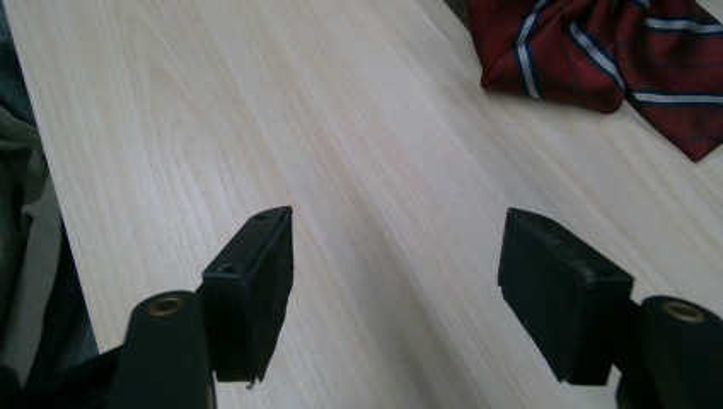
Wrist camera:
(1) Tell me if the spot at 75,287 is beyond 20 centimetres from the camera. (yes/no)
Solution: Yes
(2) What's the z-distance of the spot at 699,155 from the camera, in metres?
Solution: 0.17 metres
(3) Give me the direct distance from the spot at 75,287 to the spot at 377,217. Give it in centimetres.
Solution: 21 centimetres
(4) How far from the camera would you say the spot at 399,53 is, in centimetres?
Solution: 20 centimetres
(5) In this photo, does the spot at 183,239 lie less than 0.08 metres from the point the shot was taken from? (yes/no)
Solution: No
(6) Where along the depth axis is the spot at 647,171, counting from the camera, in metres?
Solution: 0.17 metres
